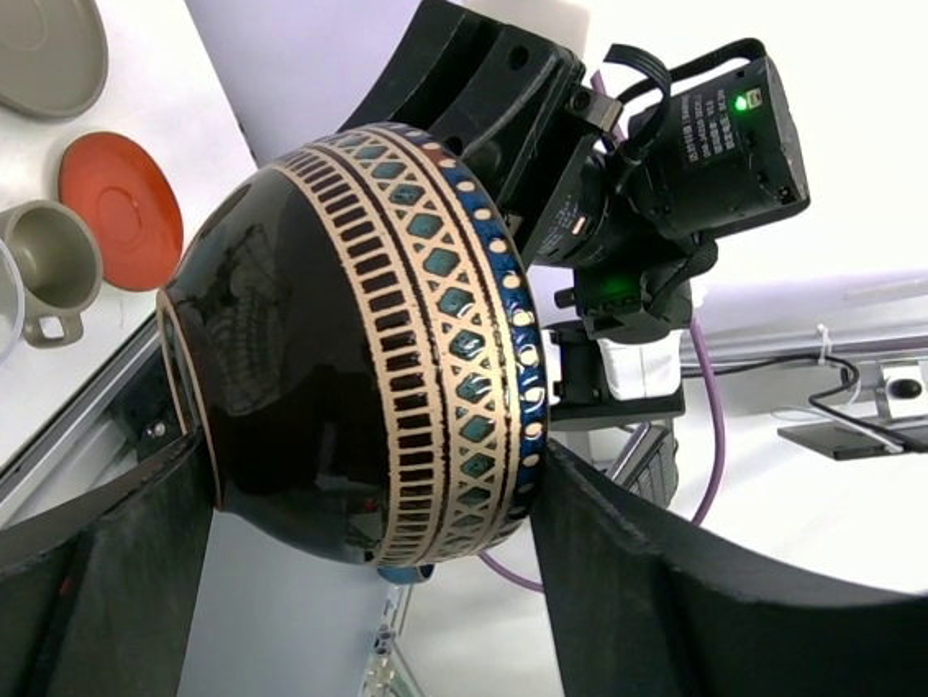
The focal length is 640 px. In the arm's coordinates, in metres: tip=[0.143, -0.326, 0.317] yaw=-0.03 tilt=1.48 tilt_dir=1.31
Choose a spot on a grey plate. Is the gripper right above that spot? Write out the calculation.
Grey plate: at (22, 33)
Going straight down, the gripper lands: left of the image
Gap right in the image ~ 0.038 m
Gap up in the image ~ 0.328 m
Image right, in the arm's axes = (cos(yaw), sin(yaw)) = (cos(-0.03), sin(-0.03)) = (1.000, -0.030)
Image up, in the arm's axes = (-sin(yaw), cos(yaw)) = (0.030, 1.000)
Move = gap right * image right + gap up * image up = 0.038 * (1.000, -0.030) + 0.328 * (0.030, 1.000) = (0.048, 0.327) m
Goal = tip + move = (0.143, -0.326) + (0.048, 0.327) = (0.191, 0.001) m
Distance to move = sqrt(0.048**2 + 0.327**2) = 0.331 m
Lined up (within 0.02 m)? 0.331 >= 0.02, so no
